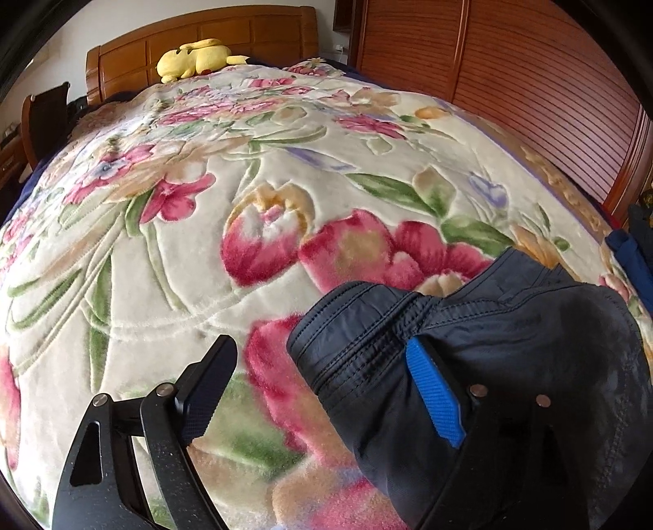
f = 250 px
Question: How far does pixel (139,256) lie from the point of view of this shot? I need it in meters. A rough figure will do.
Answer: 0.18 m

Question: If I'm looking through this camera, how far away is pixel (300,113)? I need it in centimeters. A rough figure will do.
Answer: 41 cm

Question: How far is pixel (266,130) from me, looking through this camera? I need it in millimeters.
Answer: 362 mm

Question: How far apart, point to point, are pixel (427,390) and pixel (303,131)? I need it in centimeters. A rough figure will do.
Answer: 39 cm

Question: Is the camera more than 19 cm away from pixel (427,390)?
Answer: no

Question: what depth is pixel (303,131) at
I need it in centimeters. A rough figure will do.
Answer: 36 cm

